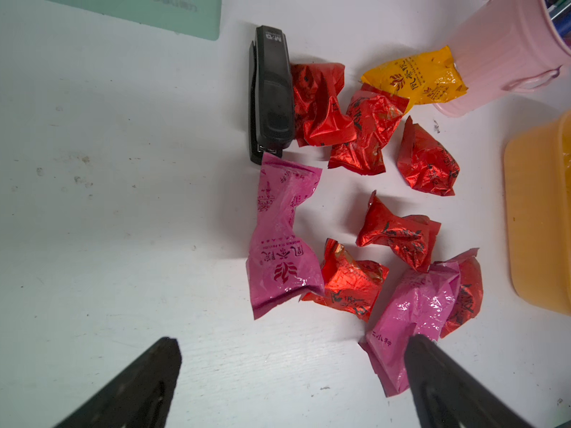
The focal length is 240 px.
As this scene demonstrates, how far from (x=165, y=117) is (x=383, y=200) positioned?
224 millimetres

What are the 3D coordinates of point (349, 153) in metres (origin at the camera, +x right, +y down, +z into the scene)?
(0.060, -0.053, 0.222)

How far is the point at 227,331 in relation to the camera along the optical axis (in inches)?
8.02

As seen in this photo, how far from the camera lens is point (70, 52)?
0.18 meters

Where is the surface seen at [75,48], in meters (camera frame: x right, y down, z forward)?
(-0.158, -0.117, 0.186)

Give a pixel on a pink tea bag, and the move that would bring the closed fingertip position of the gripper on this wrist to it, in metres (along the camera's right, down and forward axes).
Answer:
(282, 237), offset (-0.006, -0.035, 0.065)

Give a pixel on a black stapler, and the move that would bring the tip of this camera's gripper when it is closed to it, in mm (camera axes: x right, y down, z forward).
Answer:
(270,92), offset (-15, -138, 91)

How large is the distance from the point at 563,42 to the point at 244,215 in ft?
0.99

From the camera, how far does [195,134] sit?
0.680 feet

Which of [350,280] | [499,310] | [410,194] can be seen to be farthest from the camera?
[499,310]

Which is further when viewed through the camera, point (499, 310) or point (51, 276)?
point (499, 310)

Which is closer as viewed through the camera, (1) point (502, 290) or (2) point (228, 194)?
(2) point (228, 194)

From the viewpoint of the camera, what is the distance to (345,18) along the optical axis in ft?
0.86

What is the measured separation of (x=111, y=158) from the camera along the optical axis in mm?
188

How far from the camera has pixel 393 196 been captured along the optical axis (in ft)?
0.87

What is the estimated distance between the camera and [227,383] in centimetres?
20.1

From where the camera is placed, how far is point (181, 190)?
0.659ft

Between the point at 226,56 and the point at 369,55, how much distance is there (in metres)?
0.16

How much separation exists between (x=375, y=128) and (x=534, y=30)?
14.7 cm
